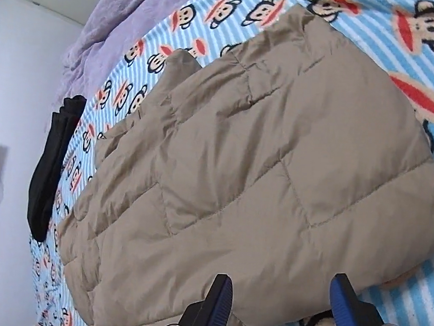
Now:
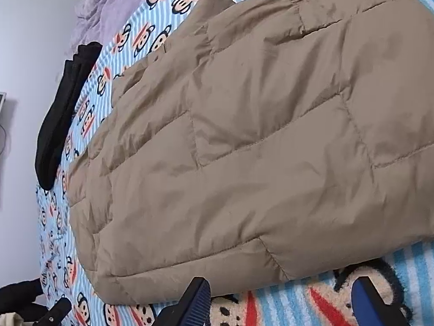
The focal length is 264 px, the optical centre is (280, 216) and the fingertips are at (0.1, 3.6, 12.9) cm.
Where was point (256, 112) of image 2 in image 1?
[214, 184]
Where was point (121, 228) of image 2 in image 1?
[109, 288]
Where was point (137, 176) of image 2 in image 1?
[119, 242]
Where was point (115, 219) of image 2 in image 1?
[104, 279]
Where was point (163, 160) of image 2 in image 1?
[140, 228]
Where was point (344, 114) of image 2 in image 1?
[284, 180]
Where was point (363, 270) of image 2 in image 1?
[323, 320]
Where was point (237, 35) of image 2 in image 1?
[197, 105]
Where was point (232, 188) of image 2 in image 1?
[198, 254]
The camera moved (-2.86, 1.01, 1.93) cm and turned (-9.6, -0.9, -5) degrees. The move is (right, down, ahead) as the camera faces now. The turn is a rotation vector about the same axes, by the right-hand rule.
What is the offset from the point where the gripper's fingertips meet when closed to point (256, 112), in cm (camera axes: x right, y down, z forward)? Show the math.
In image 1: (214, 184)
Lens distortion: small
Corrected for the turn = (214, 184) rotated by (9.6, 0.9, 5) degrees = (221, 132)
Disparity in x = 221 - 256 = -35 px
Pixels from centre = 221 - 280 = -59 px
Depth = (focal length × move right - pixels from centre × move ahead) / disparity = (264 × (-2.86) - (-59) × 1.93) / (-35) = (-755.04 - (-113.87)) / (-35) = -641.17 / (-35) = 18.3 cm
Right of the camera ≈ -1.8 cm
Down from the camera ≈ -7.7 cm
From the fingertips = (right, down, depth) - fingertips = (-1.8, -7.7, 18.3) - (0.1, 3.6, 12.9) = (-1.9, -11.3, 5.4) cm
Between the fingers? no
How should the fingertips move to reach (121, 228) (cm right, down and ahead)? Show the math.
In image 1: (109, 288)
Lens distortion: too large to triangulate
Estimated depth ≈ 23.1 cm
Right of the camera ≈ -16.1 cm
Down from the camera ≈ 1.2 cm
From the fingertips = (right, down, depth) - fingertips = (-16.1, 1.2, 23.1) - (0.1, 3.6, 12.9) = (-16.2, -2.4, 10.2) cm
Between the fingers? no
